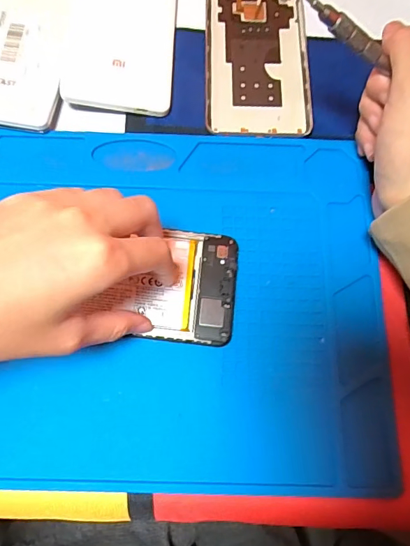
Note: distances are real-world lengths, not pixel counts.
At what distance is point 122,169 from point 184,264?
0.269 feet

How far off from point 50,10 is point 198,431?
31.3 centimetres

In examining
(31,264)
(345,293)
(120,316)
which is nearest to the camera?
(31,264)

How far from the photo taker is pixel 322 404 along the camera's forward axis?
247 mm

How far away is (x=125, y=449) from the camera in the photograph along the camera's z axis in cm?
22.8

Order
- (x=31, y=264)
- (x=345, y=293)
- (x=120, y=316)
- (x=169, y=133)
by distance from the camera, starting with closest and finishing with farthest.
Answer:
(x=31, y=264) < (x=120, y=316) < (x=345, y=293) < (x=169, y=133)

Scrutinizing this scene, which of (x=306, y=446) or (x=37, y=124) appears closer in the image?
(x=306, y=446)

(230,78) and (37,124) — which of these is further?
(230,78)

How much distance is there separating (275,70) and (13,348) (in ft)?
0.896

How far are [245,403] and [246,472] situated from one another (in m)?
0.038

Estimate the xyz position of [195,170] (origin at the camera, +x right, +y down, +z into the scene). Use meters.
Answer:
(-0.007, -0.069, 0.291)

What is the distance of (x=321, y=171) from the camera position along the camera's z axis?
0.297m

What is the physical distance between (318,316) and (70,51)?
0.250m

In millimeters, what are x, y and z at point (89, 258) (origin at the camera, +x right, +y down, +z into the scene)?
(-48, -6, 172)

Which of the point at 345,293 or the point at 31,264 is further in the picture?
the point at 345,293

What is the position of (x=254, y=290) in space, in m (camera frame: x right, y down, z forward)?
(0.031, 0.011, 0.267)

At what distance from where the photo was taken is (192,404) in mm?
241

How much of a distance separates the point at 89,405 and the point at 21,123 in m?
0.192

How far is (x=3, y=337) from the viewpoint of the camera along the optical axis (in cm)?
16.4

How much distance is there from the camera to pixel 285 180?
29.4 cm

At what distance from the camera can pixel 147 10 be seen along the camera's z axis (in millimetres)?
331

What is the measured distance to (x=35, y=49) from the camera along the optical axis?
0.302 metres

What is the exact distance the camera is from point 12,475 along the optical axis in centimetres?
21.9
